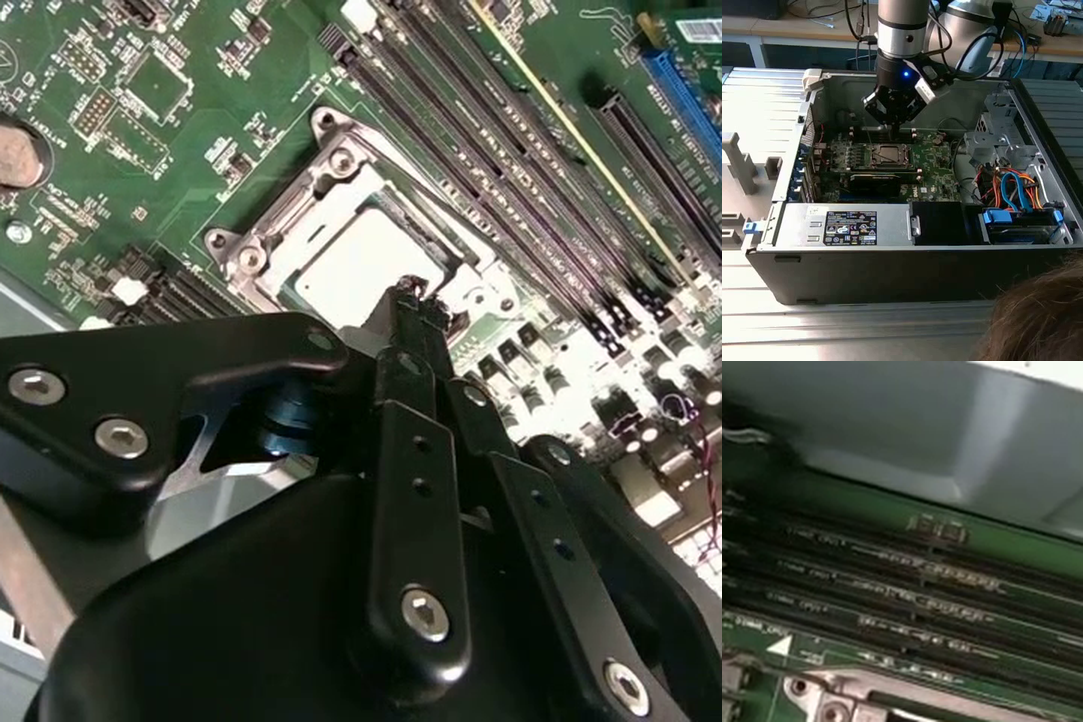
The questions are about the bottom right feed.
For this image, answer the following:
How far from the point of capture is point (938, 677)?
21.9 centimetres

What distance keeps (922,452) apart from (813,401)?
3.1 centimetres

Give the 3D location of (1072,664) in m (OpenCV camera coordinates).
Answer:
(0.050, 0.036, 0.218)

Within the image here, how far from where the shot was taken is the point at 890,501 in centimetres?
22.5

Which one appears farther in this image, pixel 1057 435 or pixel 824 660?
pixel 824 660

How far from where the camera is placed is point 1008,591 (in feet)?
0.723

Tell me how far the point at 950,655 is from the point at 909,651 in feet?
0.040

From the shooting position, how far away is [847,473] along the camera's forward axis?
0.739 feet

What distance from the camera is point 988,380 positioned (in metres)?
0.118

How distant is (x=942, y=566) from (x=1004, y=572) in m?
0.018

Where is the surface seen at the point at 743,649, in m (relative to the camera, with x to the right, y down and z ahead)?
(-0.048, 0.033, 0.222)

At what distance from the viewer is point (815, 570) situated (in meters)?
0.223

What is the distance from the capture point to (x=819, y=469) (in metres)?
0.227

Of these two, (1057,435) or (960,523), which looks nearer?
(1057,435)

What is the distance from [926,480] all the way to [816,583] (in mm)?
45

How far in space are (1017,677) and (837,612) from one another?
57 millimetres

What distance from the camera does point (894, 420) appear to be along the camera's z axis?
165 millimetres

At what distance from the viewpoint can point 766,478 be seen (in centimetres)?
22.6

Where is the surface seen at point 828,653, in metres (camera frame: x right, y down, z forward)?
(-0.022, 0.034, 0.221)

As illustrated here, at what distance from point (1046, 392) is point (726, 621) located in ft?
0.463
